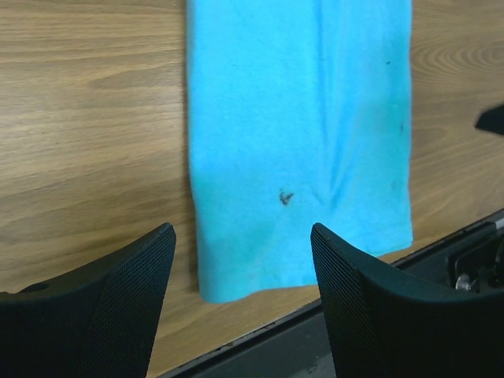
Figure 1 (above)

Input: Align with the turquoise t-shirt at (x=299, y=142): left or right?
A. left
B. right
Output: B
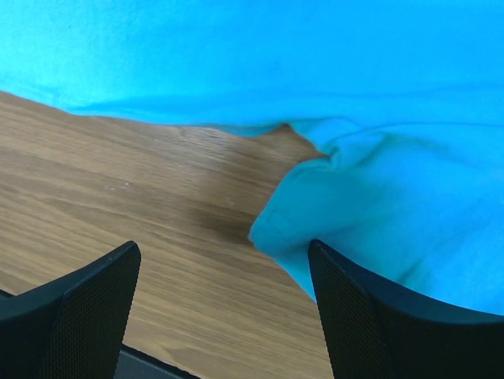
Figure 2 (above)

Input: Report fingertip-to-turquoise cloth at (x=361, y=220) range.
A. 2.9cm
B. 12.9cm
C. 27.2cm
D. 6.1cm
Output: D
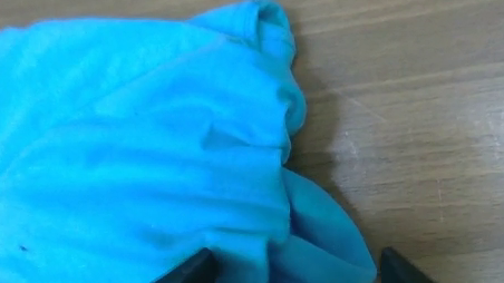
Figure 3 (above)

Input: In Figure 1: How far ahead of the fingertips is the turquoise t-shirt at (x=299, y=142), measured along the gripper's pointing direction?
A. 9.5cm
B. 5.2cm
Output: A
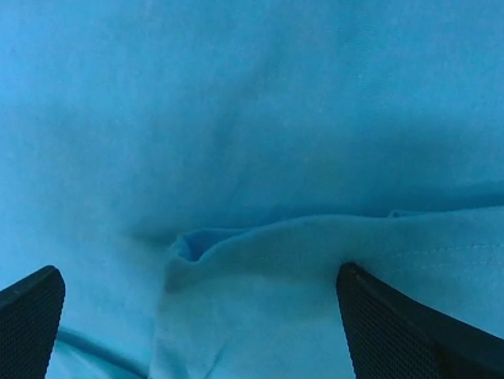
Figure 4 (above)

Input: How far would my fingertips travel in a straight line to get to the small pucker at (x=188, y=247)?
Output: 1.5cm.
